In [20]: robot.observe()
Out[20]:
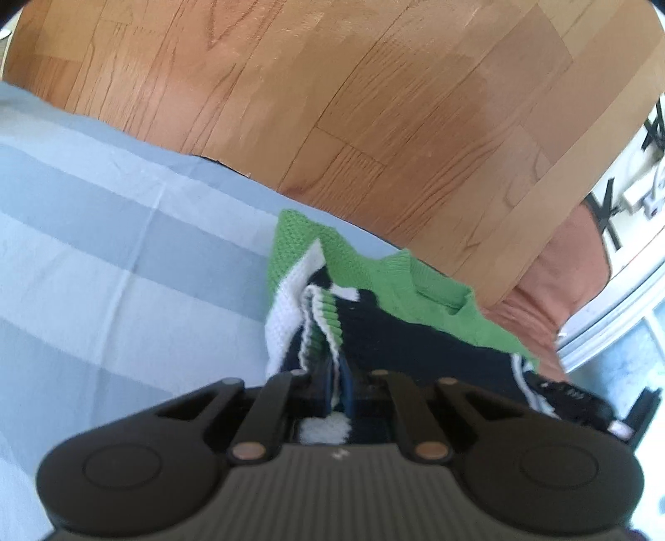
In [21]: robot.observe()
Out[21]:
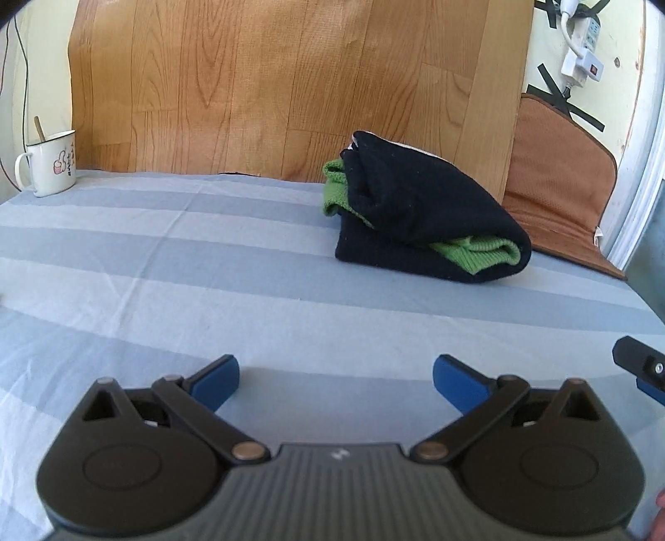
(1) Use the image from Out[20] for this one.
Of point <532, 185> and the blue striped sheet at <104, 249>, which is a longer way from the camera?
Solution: point <532, 185>
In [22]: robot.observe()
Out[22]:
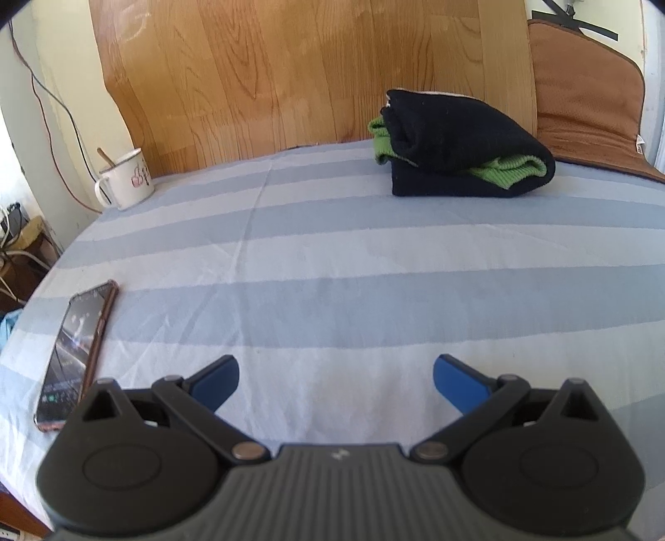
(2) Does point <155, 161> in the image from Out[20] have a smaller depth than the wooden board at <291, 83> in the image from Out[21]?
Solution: yep
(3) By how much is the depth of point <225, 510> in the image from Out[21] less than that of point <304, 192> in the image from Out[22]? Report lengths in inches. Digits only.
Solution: 11.1
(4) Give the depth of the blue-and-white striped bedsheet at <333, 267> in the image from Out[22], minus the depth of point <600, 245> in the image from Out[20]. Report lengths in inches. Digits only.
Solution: -7.4
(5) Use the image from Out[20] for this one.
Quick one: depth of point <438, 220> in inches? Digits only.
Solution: 14.1
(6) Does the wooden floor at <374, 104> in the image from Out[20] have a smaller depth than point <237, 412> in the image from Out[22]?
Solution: nope
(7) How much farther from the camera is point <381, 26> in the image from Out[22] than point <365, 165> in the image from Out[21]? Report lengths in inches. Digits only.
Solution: 3.3
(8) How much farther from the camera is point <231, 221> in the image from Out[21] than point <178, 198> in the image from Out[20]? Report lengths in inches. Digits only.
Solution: 2.6
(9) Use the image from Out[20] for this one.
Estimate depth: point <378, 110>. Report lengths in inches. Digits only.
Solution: 10.3
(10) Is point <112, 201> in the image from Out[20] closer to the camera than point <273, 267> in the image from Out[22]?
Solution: yep
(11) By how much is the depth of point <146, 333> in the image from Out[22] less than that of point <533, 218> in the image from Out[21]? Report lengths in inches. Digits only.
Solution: 9.5
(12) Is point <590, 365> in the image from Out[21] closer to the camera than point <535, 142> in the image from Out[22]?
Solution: yep
